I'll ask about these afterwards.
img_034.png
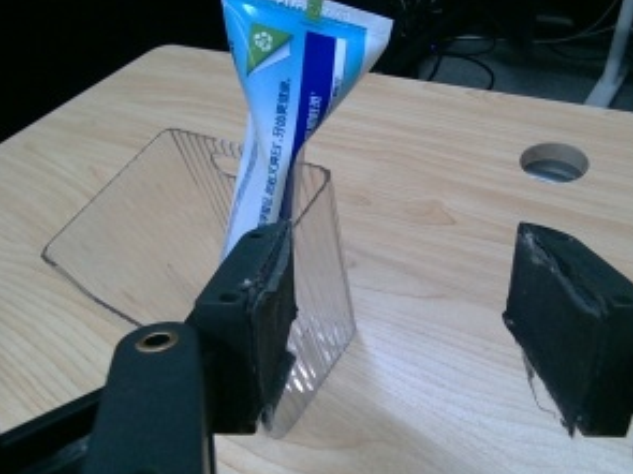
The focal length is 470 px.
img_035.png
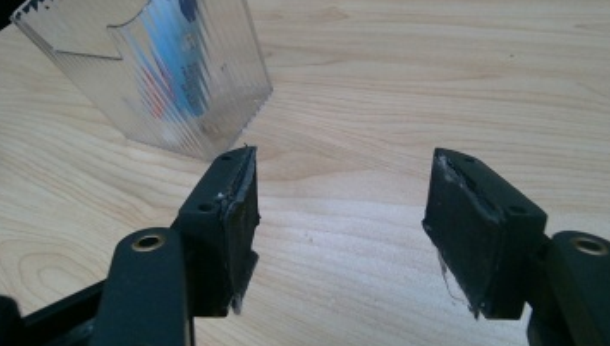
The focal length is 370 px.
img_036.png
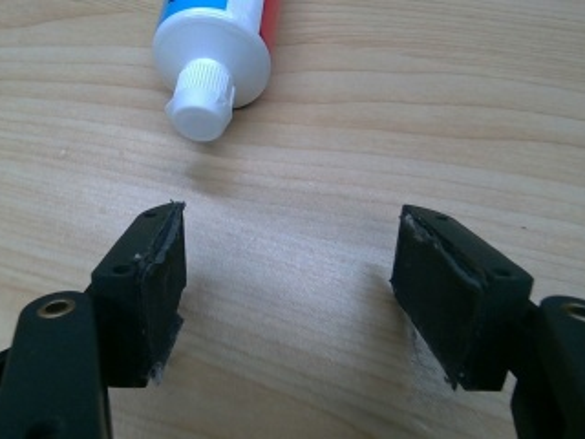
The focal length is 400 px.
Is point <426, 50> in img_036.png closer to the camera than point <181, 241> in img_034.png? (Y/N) Y
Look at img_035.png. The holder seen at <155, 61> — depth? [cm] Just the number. 18.9
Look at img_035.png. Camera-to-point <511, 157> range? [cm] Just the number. 20.0
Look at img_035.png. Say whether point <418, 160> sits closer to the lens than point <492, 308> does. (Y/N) N
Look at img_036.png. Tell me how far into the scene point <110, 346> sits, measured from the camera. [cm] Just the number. 6.7
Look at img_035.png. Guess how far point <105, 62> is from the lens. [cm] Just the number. 20.2
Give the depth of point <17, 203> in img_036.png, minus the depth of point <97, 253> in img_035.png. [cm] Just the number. -11.1
